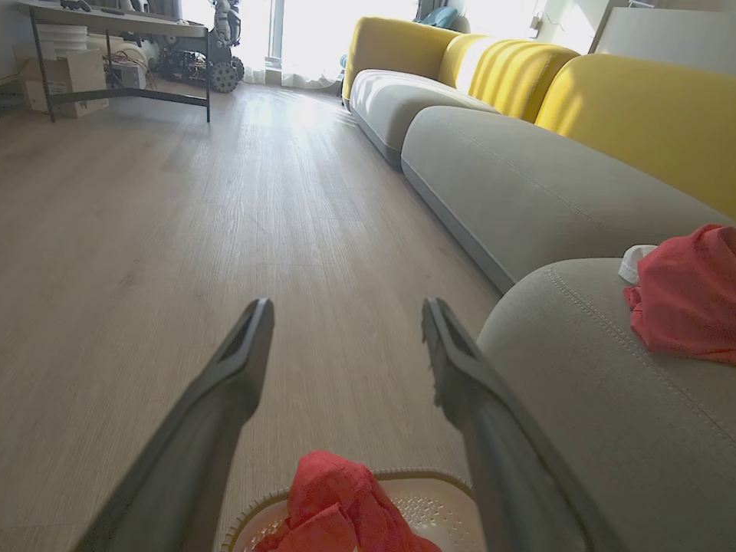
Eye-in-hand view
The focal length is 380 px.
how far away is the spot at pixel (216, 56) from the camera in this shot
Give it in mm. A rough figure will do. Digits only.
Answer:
2740
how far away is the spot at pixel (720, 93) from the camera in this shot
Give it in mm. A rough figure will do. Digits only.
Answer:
1035
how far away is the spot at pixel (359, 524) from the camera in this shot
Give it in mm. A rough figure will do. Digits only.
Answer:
418
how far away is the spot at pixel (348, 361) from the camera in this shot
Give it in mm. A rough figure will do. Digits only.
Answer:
775
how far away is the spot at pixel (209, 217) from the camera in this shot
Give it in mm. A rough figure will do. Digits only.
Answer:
1169
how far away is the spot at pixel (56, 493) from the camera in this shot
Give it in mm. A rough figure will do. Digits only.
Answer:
483
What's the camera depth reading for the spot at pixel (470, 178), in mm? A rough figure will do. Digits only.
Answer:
1160
